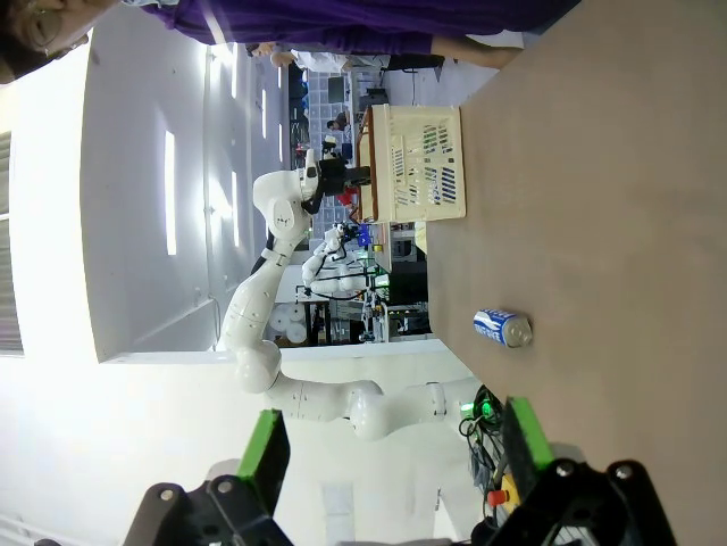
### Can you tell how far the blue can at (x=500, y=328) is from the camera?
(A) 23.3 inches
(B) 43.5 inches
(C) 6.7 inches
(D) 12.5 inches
(A)

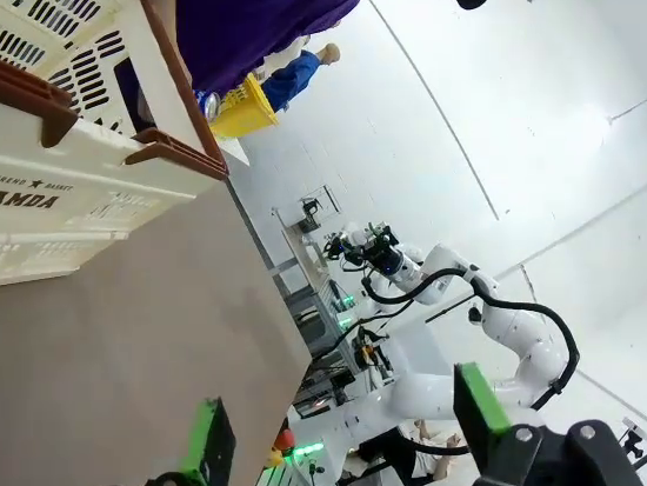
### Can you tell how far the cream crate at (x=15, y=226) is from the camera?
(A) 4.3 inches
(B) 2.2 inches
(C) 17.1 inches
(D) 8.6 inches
(D)

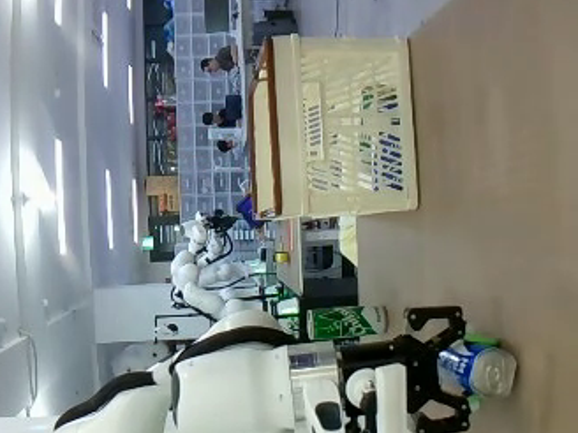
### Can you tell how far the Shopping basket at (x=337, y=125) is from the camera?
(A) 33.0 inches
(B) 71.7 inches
(A)

